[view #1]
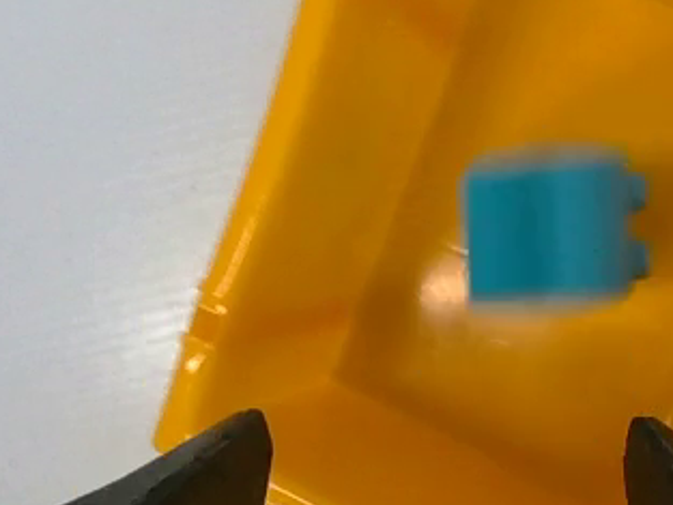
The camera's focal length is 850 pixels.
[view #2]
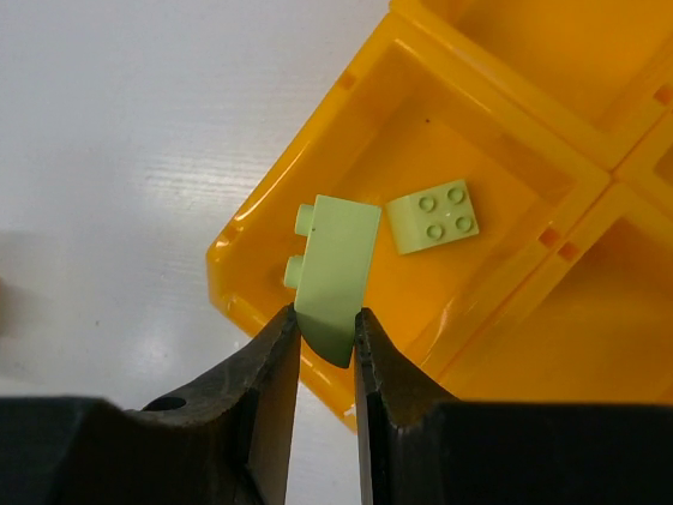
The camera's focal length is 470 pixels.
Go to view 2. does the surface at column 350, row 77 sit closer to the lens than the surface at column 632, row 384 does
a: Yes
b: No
a
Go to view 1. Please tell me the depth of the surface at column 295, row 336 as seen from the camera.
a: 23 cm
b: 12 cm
a
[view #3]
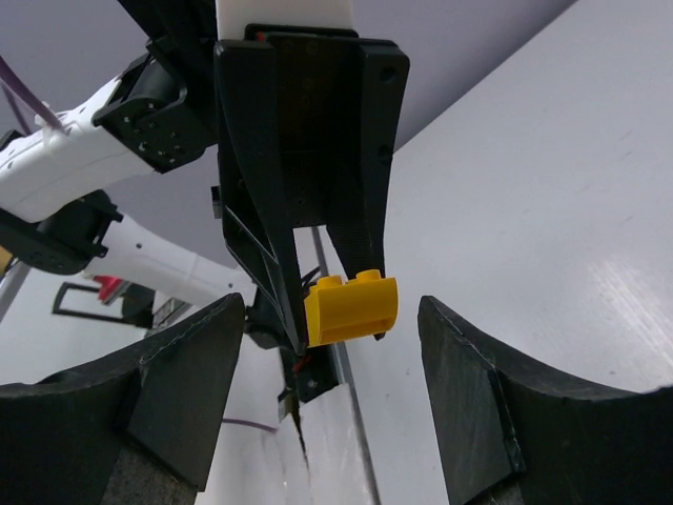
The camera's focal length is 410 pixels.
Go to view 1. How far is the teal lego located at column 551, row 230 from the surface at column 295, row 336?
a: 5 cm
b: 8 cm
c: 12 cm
b
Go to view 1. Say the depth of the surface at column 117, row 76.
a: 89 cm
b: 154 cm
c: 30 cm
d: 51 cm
c
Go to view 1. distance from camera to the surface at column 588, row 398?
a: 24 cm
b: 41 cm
a
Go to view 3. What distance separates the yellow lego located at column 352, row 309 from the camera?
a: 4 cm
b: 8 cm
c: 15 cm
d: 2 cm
c
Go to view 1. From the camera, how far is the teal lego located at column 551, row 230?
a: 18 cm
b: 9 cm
a
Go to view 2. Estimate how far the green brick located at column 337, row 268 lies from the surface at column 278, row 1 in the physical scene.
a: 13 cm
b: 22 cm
b
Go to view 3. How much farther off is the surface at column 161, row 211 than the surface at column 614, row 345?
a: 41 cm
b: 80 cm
a
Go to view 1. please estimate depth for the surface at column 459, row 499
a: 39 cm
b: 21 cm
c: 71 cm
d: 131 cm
b
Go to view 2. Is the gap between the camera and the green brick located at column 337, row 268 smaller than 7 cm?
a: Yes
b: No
b
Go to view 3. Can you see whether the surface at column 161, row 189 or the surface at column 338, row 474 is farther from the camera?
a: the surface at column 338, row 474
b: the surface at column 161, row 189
b
